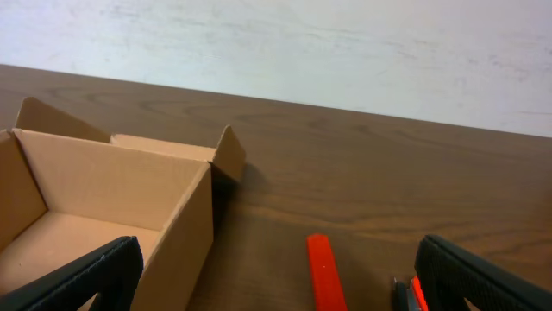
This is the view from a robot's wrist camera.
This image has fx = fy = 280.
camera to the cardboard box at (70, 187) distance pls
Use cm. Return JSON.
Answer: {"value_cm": 28.0}
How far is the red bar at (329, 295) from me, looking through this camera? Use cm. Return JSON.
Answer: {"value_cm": 24.4}
